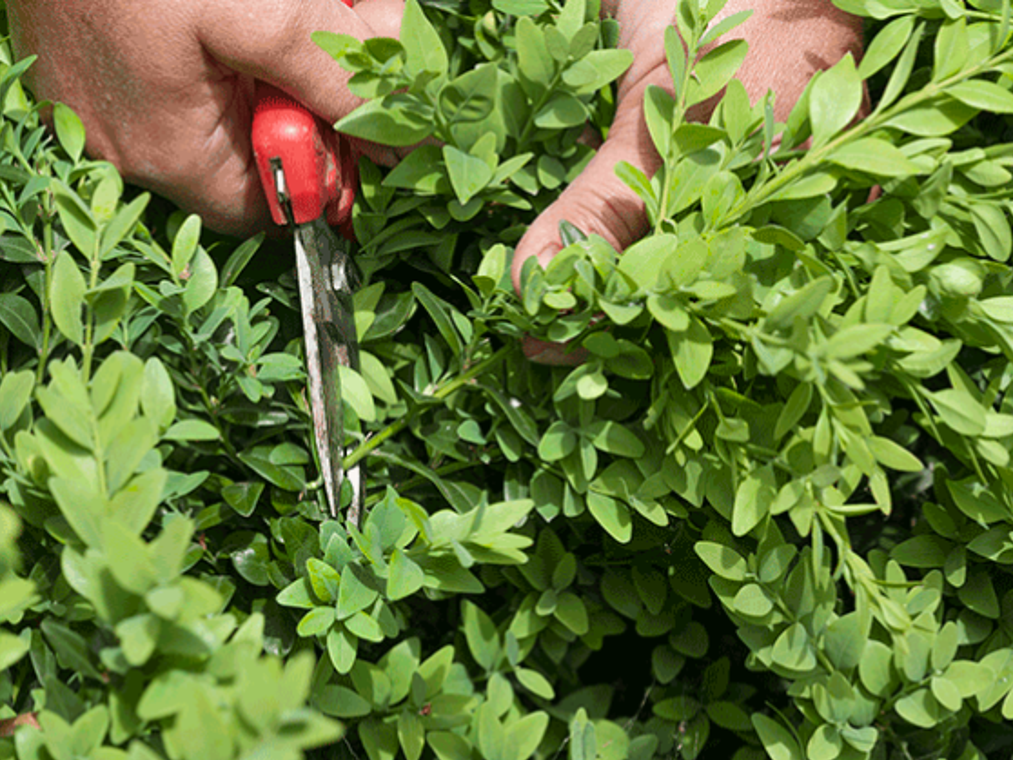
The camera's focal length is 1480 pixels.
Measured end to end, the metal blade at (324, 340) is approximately 0.093 meters.
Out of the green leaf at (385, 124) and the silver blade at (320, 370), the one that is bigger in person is the silver blade.
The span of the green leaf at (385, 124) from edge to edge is 0.010 meters.
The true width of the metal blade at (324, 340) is 0.013 meters.
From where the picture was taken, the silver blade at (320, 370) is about 0.366 meters away.
